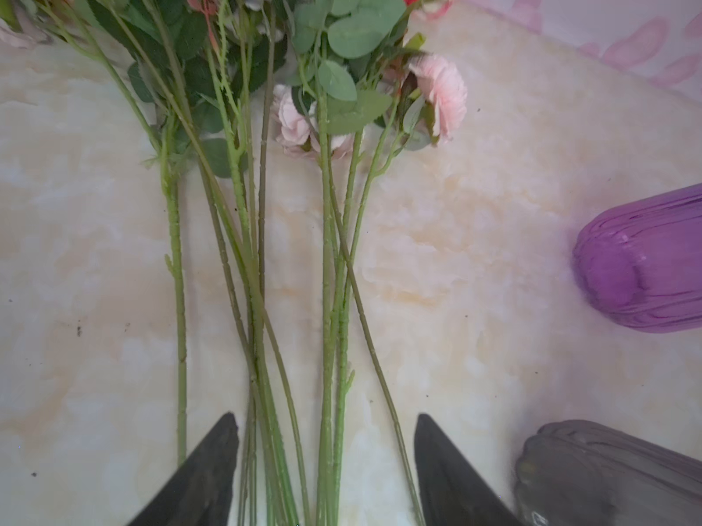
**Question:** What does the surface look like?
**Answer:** cream, marble-patterned

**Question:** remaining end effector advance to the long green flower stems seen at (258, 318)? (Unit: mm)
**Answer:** Around 94 mm to go.

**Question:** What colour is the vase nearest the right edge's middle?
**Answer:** purple

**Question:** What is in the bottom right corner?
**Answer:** a grey, see-through vase

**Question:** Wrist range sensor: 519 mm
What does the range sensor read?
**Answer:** 519 mm

